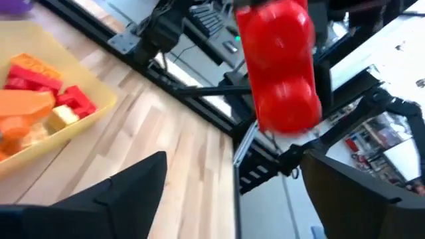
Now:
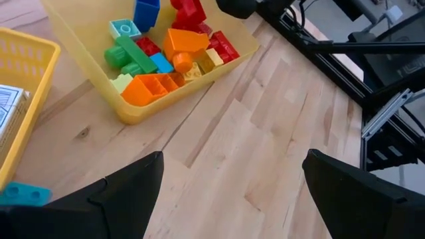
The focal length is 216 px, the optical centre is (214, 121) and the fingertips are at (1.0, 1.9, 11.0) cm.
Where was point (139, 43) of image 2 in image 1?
out of view
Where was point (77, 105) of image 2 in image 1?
out of view
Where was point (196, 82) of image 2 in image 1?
[41, 145]
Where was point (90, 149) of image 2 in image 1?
out of view
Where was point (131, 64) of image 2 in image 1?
out of view
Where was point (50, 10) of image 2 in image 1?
out of view
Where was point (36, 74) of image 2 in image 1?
out of view
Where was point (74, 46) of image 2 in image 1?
out of view
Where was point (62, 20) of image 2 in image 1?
out of view
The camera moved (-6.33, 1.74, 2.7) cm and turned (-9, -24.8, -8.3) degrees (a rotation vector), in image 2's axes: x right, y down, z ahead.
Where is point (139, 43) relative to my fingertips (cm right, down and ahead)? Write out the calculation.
Match in image 1: out of view, so can't triangulate
Estimated depth ≈ 30.5 cm
Right of the camera = (x - centre x) × depth / focal length = (139 - 214) × 30.5 / 216 = -10.6 cm
Down from the camera = (y - centre y) × depth / focal length = (43 - 121) × 30.5 / 216 = -11.0 cm
Offset = (right, down, depth) - fingertips = (-10.6, -11.0, 30.5) - (1.0, 1.9, 11.0) = (-11.6, -12.9, 19.5) cm
Is that point where the fingertips would close? no
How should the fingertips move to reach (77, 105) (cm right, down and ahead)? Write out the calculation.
Match in image 1: out of view, so can't triangulate
Estimated depth ≈ 25.6 cm
Right of the camera ≈ -16.4 cm
Down from the camera ≈ -2.0 cm
Offset = (right, down, depth) - fingertips = (-16.4, -2.0, 25.6) - (1.0, 1.9, 11.0) = (-17.4, -3.9, 14.6) cm
Is that point where the fingertips would close? no
